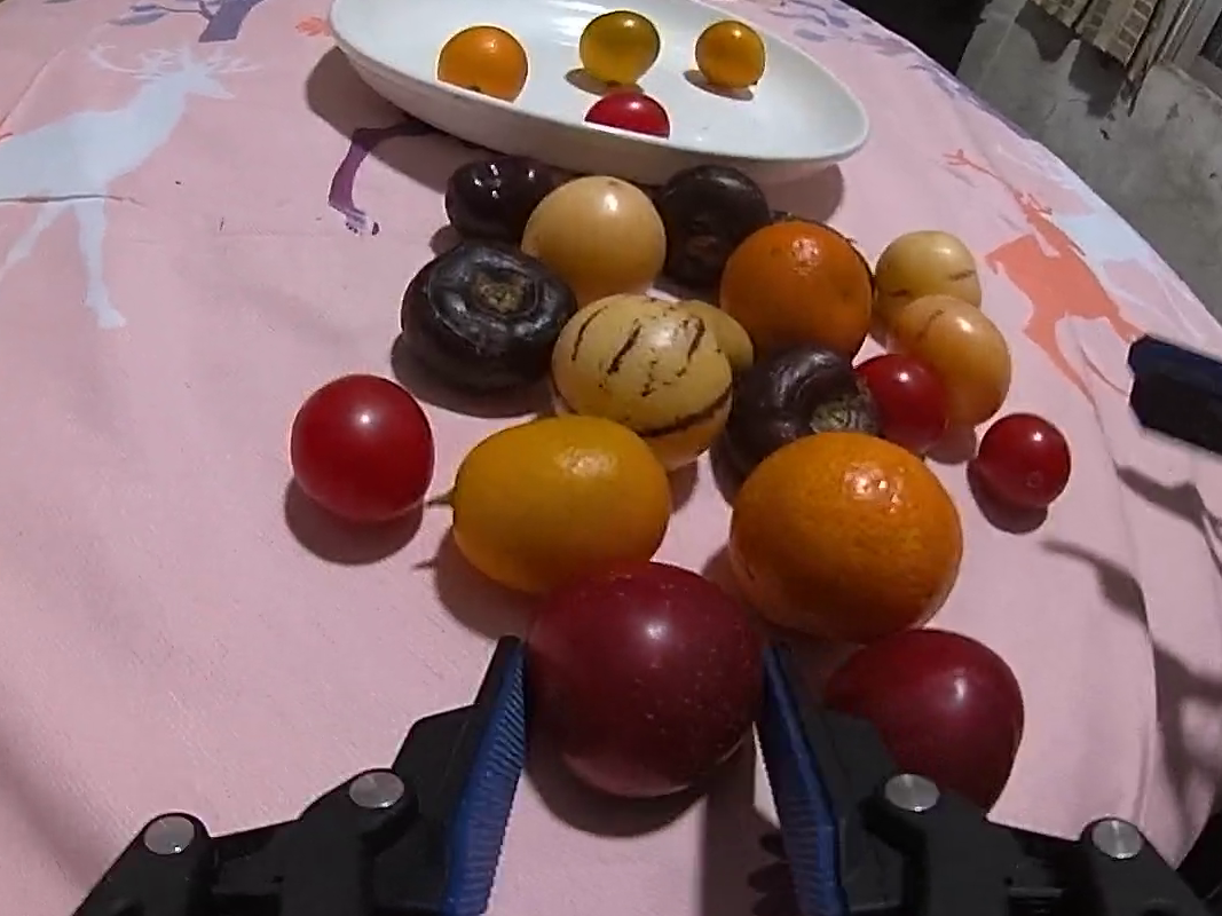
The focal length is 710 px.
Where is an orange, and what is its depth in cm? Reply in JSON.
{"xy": [845, 535], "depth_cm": 11.8}
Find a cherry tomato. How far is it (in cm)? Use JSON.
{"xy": [362, 448], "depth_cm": 12.3}
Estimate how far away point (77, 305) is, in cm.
14.6
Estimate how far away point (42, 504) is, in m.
0.111
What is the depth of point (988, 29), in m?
1.437
